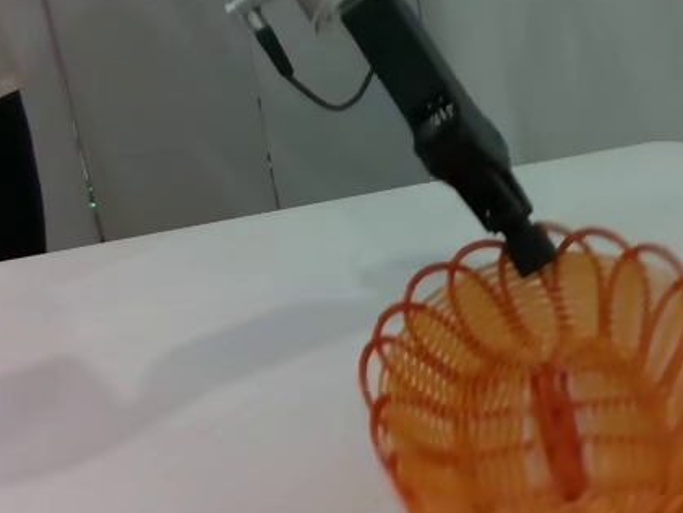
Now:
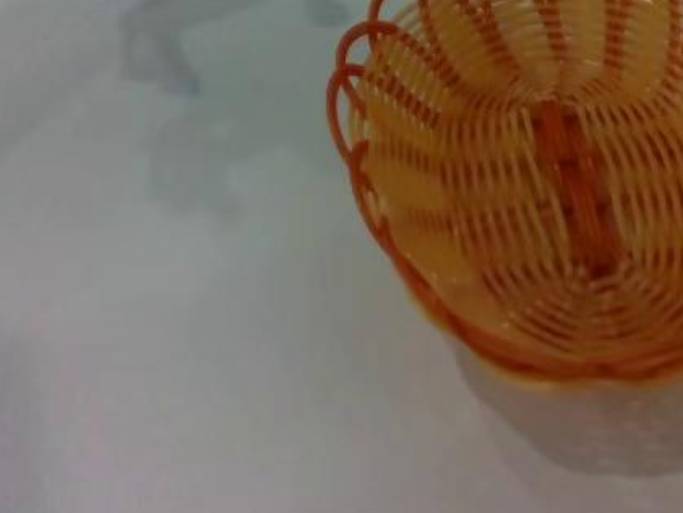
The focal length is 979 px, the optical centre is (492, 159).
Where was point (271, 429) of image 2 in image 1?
out of view
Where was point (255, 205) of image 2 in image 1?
out of view
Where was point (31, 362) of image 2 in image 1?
out of view
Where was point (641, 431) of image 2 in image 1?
out of view
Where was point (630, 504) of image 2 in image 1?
out of view
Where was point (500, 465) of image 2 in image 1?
out of view
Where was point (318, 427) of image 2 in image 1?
out of view
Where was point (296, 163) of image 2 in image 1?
out of view
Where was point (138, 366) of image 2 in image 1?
out of view
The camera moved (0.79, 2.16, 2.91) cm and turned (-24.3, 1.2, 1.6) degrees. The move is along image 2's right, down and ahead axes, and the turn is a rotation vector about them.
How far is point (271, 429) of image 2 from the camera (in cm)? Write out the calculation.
In image 1: out of view, so can't triangulate
Estimated depth ~ 28.2 cm
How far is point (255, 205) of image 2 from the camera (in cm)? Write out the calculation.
In image 1: out of view, so can't triangulate
Estimated depth ~ 35.0 cm
